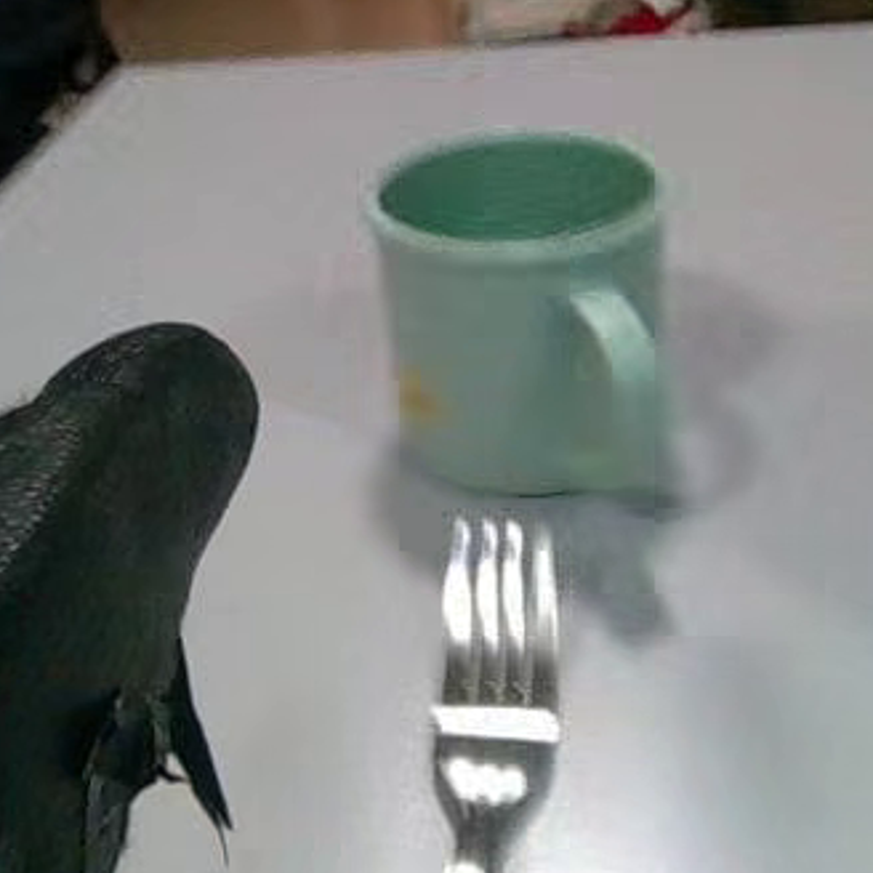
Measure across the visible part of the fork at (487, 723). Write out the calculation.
Real size: about 2.6 cm
Opposite edges: (432, 723), (560, 723)
Size in the image = 560 - 432 = 128 px
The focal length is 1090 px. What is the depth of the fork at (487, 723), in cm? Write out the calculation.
Depth = focal length * real size / size in the image = 1090 * 2.6 / 128 = 22.1 cm
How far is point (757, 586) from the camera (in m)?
0.26
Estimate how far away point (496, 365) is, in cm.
25.9
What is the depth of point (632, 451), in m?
0.24
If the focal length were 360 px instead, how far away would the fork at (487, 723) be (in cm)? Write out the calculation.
Depth = focal length * real size / size in the image = 360 * 2.6 / 128 = 7.3 cm
